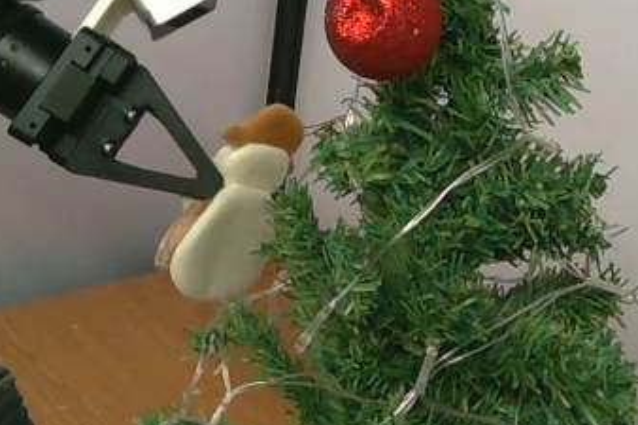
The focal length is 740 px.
Question: Suppose the tree moved straight down the image without any sideways drift. Would it end up in the left half of the frame?
Answer: No.

Question: Does a band rising from the image's bottom edge touch the tree before it touches the red bauble?
Answer: Yes.

